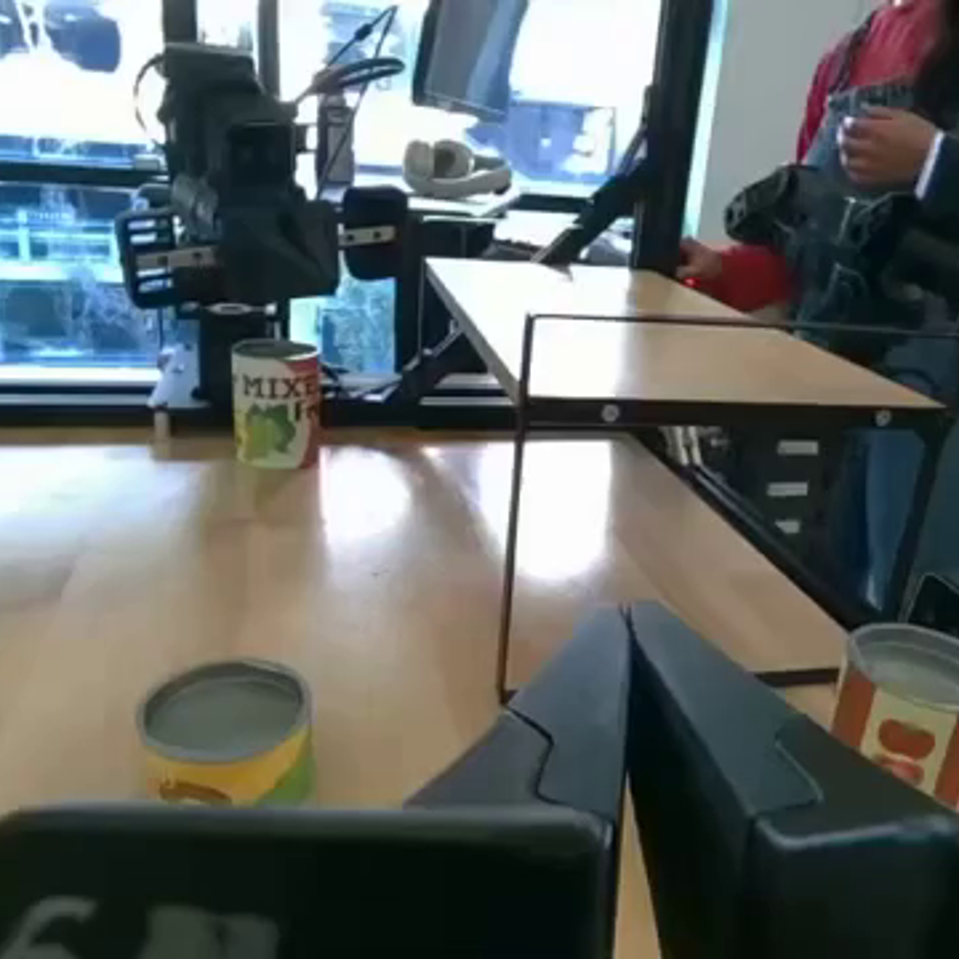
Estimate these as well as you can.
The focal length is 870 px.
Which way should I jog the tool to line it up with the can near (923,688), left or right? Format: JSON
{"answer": "right"}
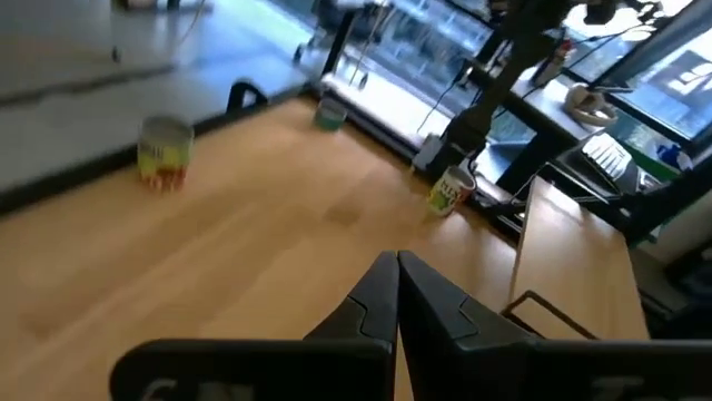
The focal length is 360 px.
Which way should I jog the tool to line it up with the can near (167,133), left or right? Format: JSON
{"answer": "left"}
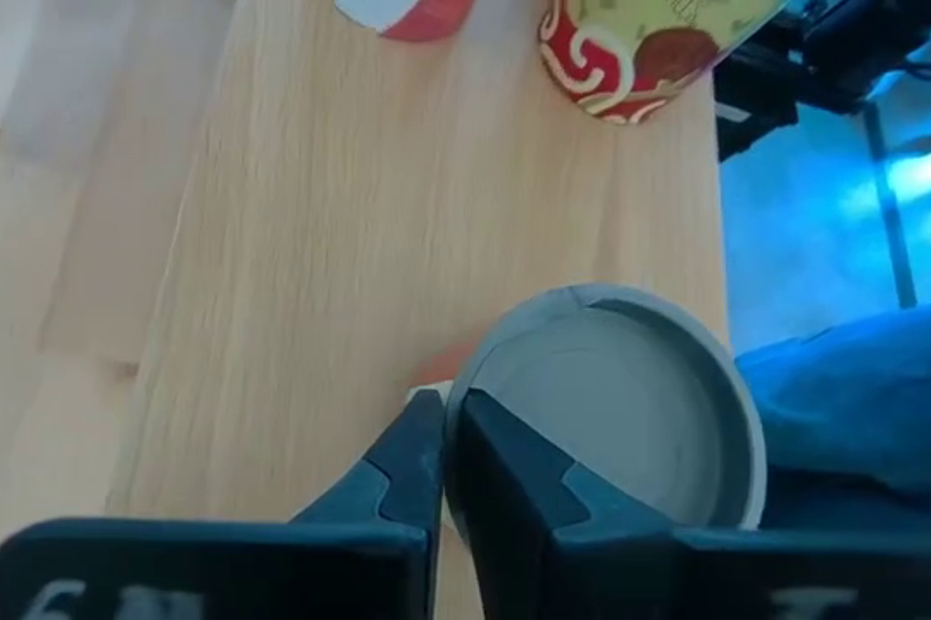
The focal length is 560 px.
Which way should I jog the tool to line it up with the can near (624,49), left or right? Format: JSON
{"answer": "right"}
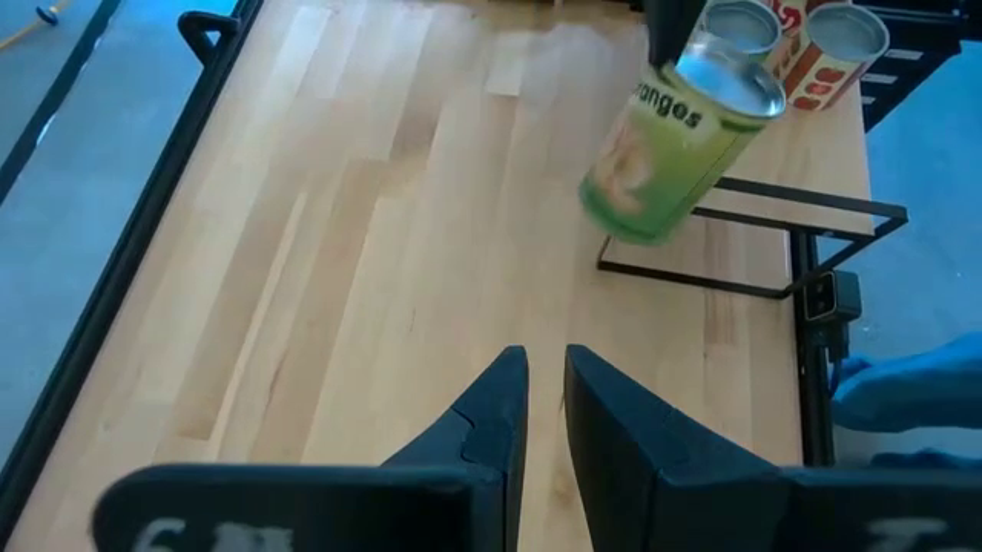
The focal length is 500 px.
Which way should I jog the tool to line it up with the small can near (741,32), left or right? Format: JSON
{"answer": "right"}
